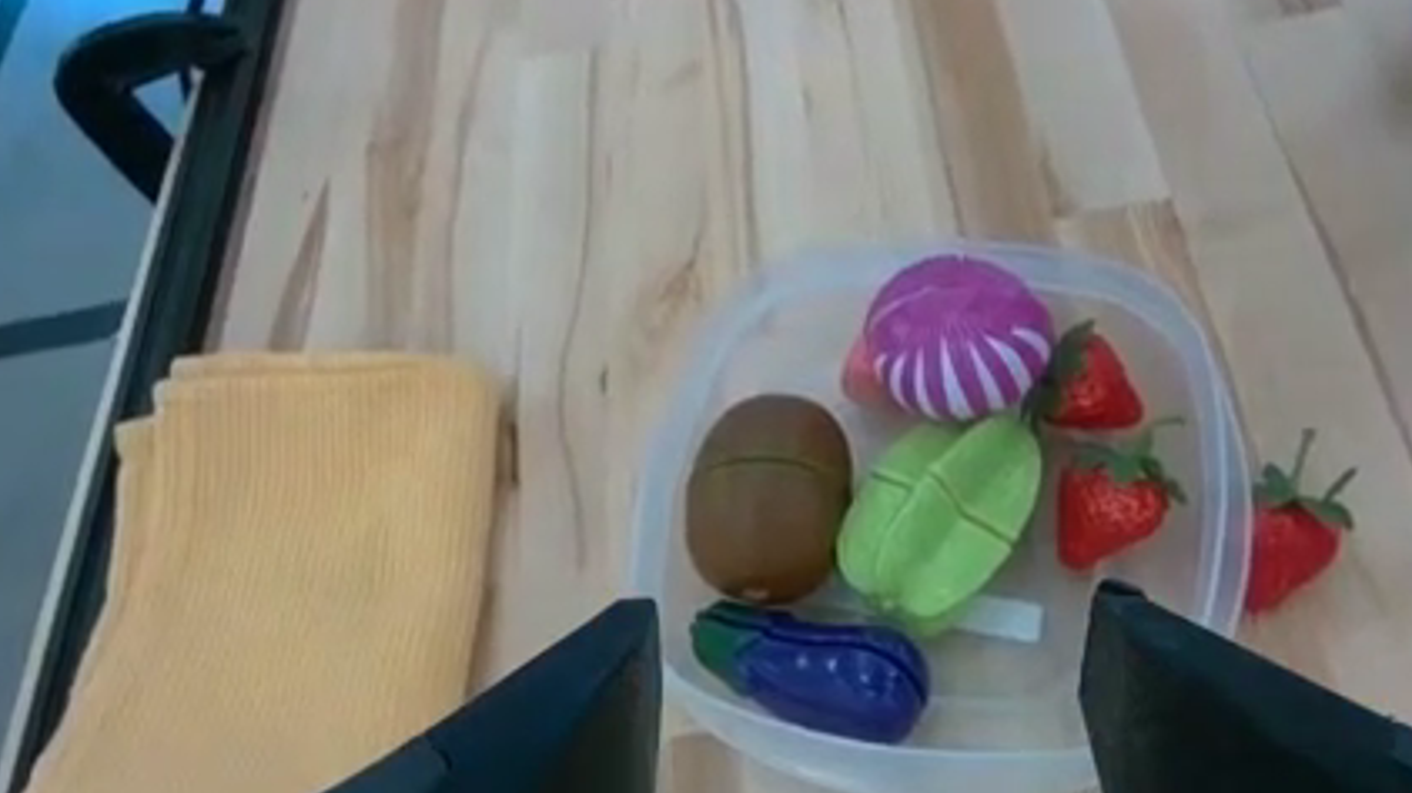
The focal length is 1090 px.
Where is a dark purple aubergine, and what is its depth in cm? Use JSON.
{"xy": [838, 677], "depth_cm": 30.1}
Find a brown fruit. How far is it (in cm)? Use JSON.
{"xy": [771, 463], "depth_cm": 32.0}
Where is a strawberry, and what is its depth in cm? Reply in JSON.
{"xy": [1299, 523], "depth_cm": 30.3}
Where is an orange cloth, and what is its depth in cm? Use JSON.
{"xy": [302, 490], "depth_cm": 38.4}
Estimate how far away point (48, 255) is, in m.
1.837
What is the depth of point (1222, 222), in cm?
39.2
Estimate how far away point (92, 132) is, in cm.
54.4
